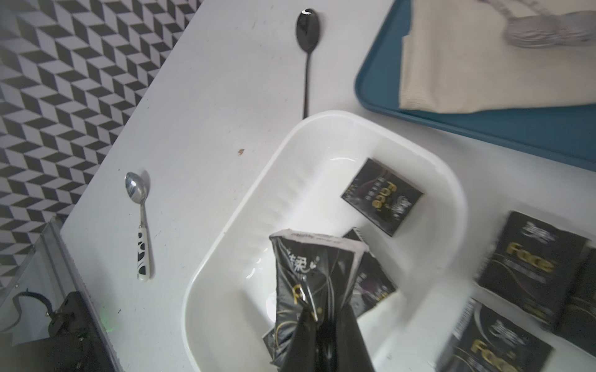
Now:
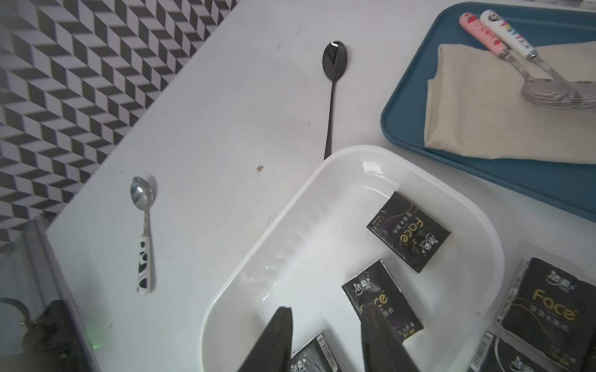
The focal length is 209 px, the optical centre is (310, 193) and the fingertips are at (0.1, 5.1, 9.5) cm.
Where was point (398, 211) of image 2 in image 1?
[370, 177]
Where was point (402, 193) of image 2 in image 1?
[376, 159]
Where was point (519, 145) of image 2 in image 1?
[499, 94]
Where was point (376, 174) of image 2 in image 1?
[349, 143]
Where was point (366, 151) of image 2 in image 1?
[334, 117]
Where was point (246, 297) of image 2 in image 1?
[228, 274]
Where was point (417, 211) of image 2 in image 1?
[390, 175]
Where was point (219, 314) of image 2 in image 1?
[202, 292]
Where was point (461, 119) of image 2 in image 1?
[436, 73]
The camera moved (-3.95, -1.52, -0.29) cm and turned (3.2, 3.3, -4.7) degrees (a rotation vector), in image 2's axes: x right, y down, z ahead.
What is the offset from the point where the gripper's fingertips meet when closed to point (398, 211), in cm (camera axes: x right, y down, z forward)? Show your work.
Same point in image 1: (370, 177)
Lens distortion: small
With the camera's turn undone = (370, 177) rotated by (-3.2, -3.3, 4.7) degrees = (358, 193)
Shift in x = 358 − 398 = -40 px
Pixels from centre = 358 − 310 = 48 px
Depth = (focal length × move right − pixels from centre × move ahead) / shift = (209 × (-3.95) − 48 × (-0.29)) / (-40) = (-825.55 − (-13.92)) / (-40) = -811.63 / (-40) = 20.3 cm
Right of the camera = (x − centre x) × depth / focal length = (398 − 310) × 20.3 / 209 = 8.5 cm
Down from the camera = (y − centre y) × depth / focal length = (211 − 193) × 20.3 / 209 = 1.7 cm
From the fingertips = (right, down, depth) − fingertips = (8.5, 1.7, 20.3) − (0.1, 5.1, 9.5) = (8.4, -3.4, 10.8) cm
Between the fingers? no
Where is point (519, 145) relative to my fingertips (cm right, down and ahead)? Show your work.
Same point in image 1: (499, 94)
Lens distortion: small
With the camera's turn undone = (499, 94) rotated by (-3.2, -3.3, 4.7) degrees = (481, 126)
Shift in x = 481 − 519 = -38 px
Pixels from centre = 481 − 310 = 171 px
Depth = (focal length × move right − pixels from centre × move ahead) / shift = (209 × (-3.95) − 171 × (-0.29)) / (-38) = (-825.55 − (-49.59)) / (-38) = -775.96 / (-38) = 20.4 cm
Right of the camera ≈ 20.5 cm
Down from the camera ≈ -4.5 cm
From the fingertips = (right, down, depth) − fingertips = (20.5, -4.5, 20.4) − (0.1, 5.1, 9.5) = (20.4, -9.6, 10.9) cm
Between the fingers? no
